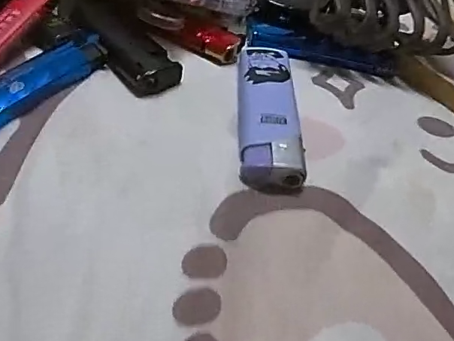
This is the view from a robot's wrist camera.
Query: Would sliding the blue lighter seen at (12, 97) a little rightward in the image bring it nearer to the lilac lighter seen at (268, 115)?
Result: Yes.
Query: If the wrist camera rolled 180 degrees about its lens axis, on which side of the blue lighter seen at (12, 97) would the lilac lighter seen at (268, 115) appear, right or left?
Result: Left.
